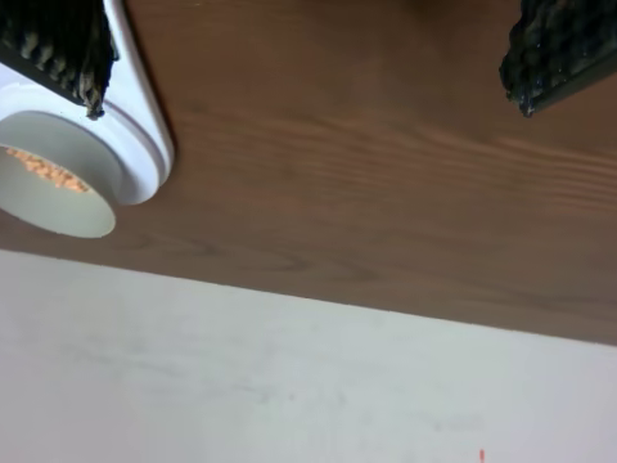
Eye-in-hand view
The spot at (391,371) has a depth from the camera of 569mm.
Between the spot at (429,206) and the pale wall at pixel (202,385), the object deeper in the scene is the pale wall at pixel (202,385).
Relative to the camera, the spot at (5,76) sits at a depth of 310mm.
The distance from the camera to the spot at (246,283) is 618mm.
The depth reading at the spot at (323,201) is 412mm.
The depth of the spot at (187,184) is 429mm.
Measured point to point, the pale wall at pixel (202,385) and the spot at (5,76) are 419mm apart.
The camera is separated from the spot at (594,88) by 263mm.
